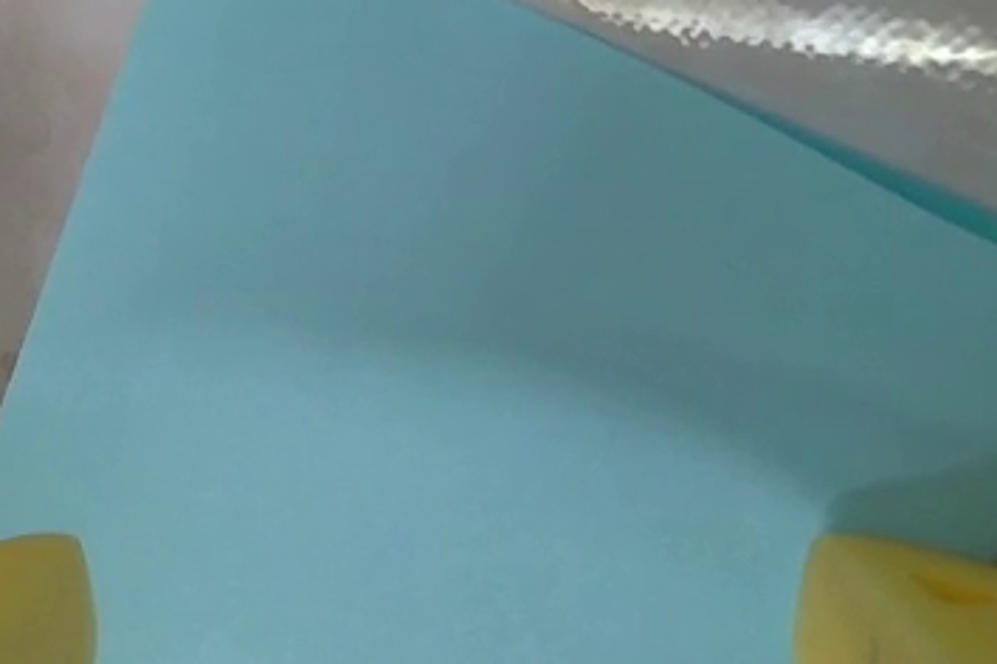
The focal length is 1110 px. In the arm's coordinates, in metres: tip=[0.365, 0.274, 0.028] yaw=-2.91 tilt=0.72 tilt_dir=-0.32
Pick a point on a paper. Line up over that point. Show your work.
Paper: pixel (463, 369)
Where the gripper would land: (545, 527)
Error right in the image ~ -0.009 m
Error up in the image ~ 0.014 m
Image right, in the arm's axes = (cos(yaw), sin(yaw)) = (cos(-2.91), sin(-2.91)) = (-0.973, -0.230)
Image up, in the arm's axes = (-sin(yaw), cos(yaw)) = (0.230, -0.973)
Move = error right * image right + error up * image up = -0.009 * (-0.973, -0.230) + 0.014 * (0.230, -0.973) = (0.012, -0.012) m
New position = tip + move = (0.365, 0.274) + (0.012, -0.012) = (0.377, 0.262) m
Distance to move = sqrt(0.012**2 + (-0.012)**2) = 0.017 m
Lined up to begin with (within 0.02 m)? 0.017 < 0.02, so yes
